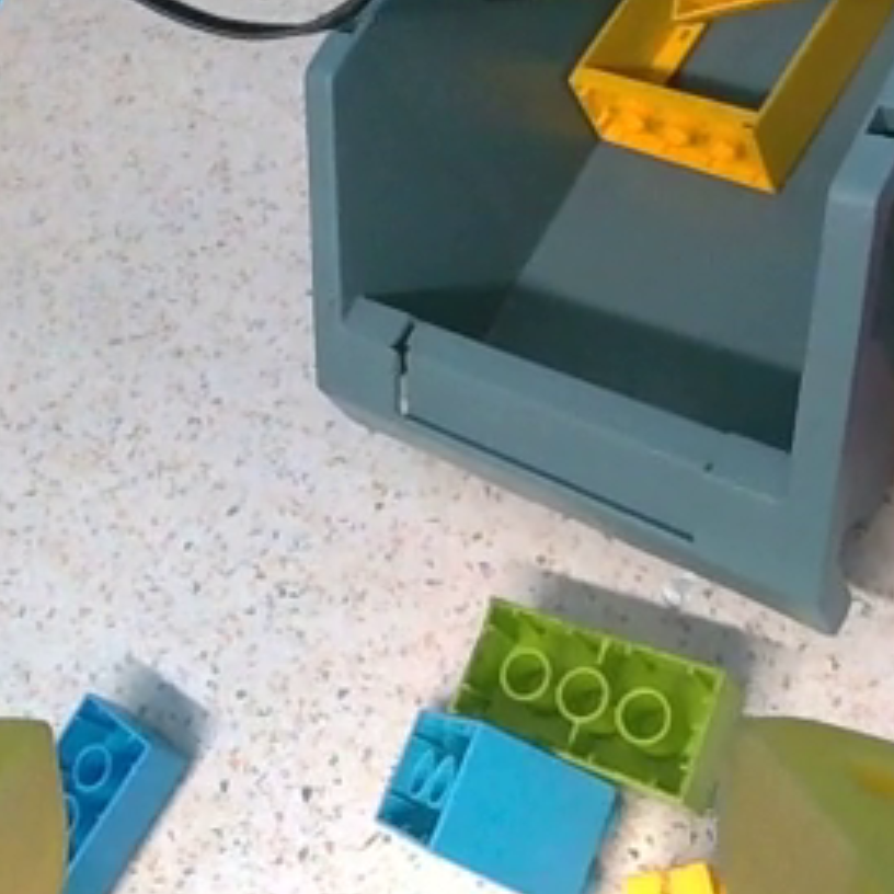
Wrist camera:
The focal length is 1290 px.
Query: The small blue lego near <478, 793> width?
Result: 3.1 cm
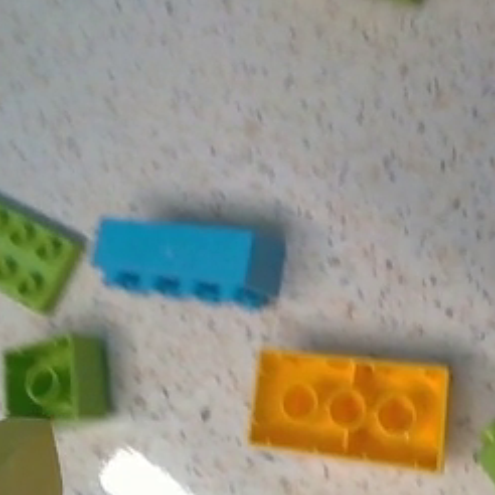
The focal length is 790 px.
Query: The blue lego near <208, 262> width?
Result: 2.6 cm
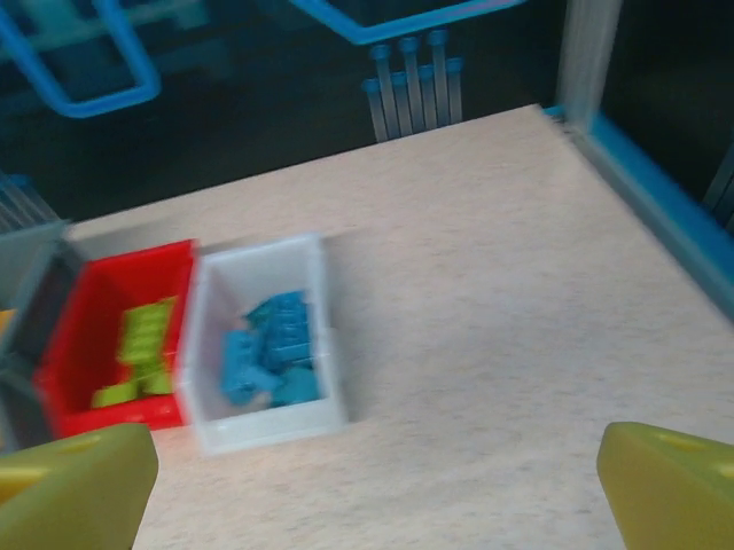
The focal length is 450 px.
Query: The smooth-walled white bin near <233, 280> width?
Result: 12.3 cm
